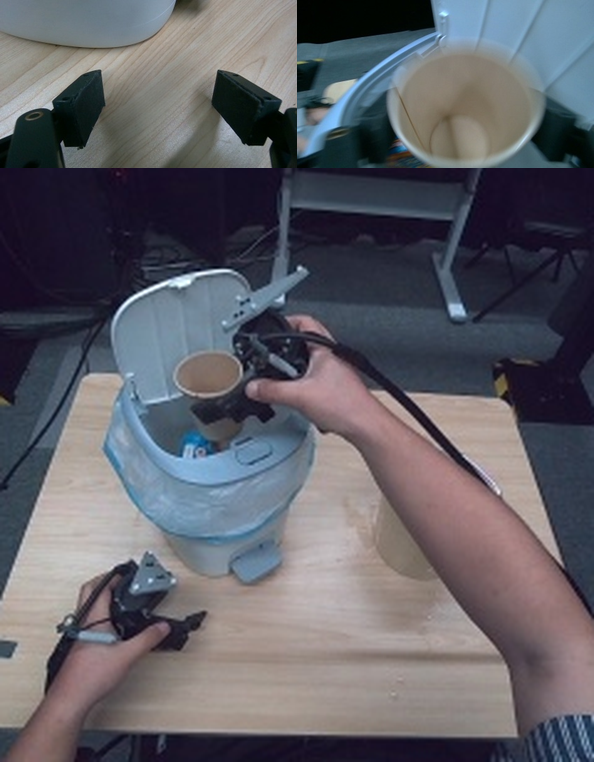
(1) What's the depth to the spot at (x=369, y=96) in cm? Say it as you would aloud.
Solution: fourteen centimetres
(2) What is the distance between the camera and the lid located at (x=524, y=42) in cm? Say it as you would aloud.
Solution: eleven centimetres
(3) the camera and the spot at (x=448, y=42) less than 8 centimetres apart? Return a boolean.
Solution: false
